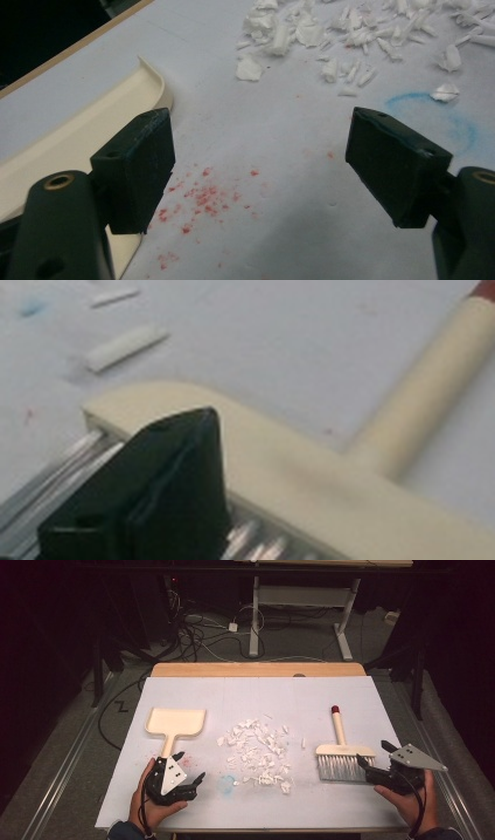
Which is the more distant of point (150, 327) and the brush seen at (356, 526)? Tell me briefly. Point (150, 327) is deeper.
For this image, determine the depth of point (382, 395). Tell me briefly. The depth is 240 millimetres.
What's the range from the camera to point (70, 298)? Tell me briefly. Roughly 277 millimetres.
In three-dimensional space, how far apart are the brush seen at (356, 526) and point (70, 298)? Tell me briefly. It's about 167 millimetres.
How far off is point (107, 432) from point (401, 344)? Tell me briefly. I get 125 millimetres.
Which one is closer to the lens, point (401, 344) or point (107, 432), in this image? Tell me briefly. Going with point (107, 432).
